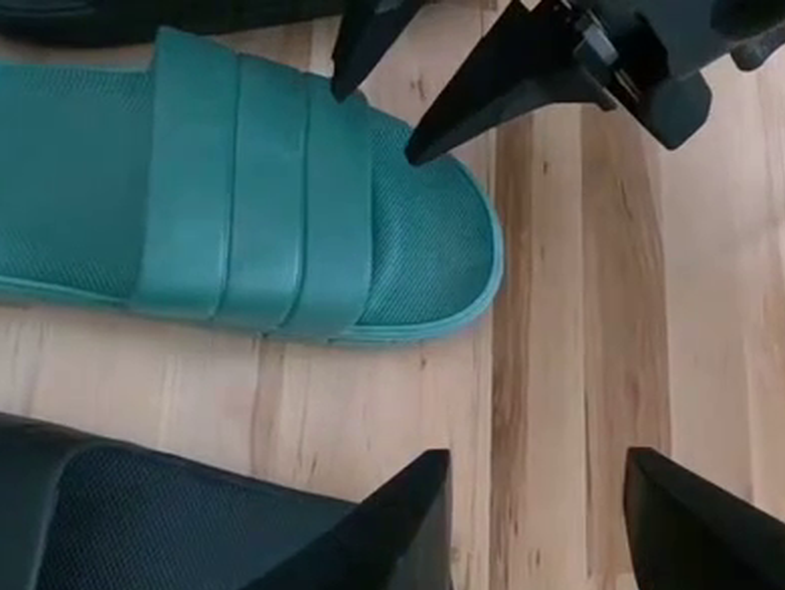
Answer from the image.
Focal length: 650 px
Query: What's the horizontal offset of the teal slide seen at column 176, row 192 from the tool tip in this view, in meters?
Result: left: 0.108
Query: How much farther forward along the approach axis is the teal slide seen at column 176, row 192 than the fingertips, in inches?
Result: 4.4
